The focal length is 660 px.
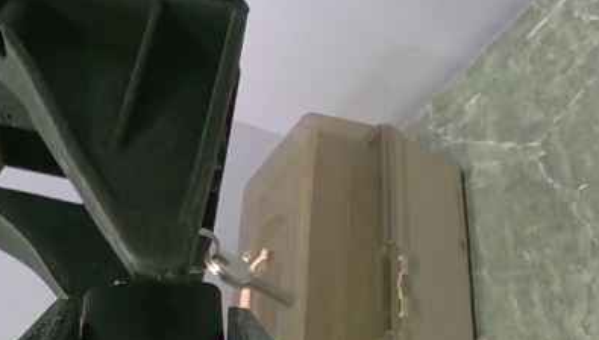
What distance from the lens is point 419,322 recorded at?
0.673m

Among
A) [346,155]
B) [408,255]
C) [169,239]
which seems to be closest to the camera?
[169,239]

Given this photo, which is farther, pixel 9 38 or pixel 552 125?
pixel 552 125

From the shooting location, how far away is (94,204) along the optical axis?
0.144m

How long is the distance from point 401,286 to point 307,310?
3.98 inches

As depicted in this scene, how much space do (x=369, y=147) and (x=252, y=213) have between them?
0.166m

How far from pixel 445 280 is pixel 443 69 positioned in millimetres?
360

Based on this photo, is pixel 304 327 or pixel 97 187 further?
pixel 304 327

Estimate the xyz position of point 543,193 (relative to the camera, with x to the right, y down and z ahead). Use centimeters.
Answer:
(23.9, 2.6, 70.1)

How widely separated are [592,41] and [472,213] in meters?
0.210

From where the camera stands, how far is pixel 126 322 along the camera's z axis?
13.4 cm

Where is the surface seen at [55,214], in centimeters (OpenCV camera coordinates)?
(-8.6, 1.5, 22.0)

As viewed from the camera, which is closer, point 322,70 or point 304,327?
point 304,327

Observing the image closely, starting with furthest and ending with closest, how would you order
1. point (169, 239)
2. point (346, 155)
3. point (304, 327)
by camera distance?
1. point (346, 155)
2. point (304, 327)
3. point (169, 239)

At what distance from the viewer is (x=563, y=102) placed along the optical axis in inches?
28.34

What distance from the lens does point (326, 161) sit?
74.7cm

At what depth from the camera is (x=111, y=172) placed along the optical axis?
15.1 centimetres

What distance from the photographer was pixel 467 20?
902 mm

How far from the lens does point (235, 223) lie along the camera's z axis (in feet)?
3.164

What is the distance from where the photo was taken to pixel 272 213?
30.33 inches

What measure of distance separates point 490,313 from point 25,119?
597mm

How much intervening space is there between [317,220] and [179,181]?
1.823 feet

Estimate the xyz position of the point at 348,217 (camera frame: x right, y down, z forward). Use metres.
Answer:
(0.050, 0.053, 0.722)
